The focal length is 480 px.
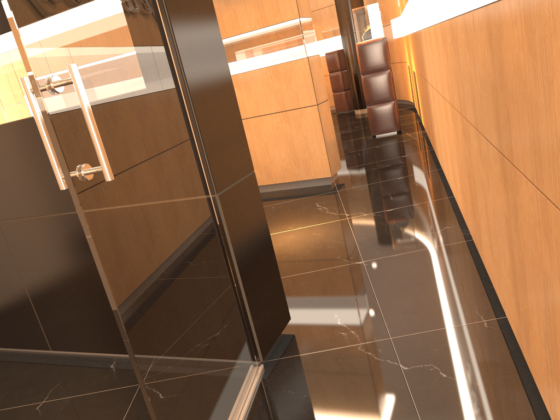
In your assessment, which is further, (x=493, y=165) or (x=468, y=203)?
(x=468, y=203)

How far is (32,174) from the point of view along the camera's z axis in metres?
2.58

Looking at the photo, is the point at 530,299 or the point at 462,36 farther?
the point at 462,36

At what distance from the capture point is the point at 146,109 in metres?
1.74

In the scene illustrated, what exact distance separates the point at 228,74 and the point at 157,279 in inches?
45.9

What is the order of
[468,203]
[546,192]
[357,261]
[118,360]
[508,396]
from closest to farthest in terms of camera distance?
[546,192]
[508,396]
[118,360]
[468,203]
[357,261]

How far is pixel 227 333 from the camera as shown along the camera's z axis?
2.12 metres

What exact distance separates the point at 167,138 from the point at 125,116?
27 cm

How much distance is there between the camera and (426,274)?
3020mm

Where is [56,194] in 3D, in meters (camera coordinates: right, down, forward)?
(-1.18, -0.08, 2.56)

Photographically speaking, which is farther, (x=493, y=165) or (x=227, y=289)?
(x=227, y=289)

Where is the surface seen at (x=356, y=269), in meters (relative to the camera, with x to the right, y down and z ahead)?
(0.52, 0.41, 3.31)

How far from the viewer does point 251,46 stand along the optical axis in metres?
5.40

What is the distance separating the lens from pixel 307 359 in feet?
8.01

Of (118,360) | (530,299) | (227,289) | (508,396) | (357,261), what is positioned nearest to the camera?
(530,299)

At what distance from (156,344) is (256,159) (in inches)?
174

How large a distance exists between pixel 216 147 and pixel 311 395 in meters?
1.20

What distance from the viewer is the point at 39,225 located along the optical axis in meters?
2.69

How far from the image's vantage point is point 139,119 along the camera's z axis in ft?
5.51

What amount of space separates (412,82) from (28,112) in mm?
7998

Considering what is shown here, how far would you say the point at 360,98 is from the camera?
11058 millimetres

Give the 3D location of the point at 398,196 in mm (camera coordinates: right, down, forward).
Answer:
(1134, -128, 4647)

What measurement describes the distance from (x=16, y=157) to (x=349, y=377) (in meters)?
2.04
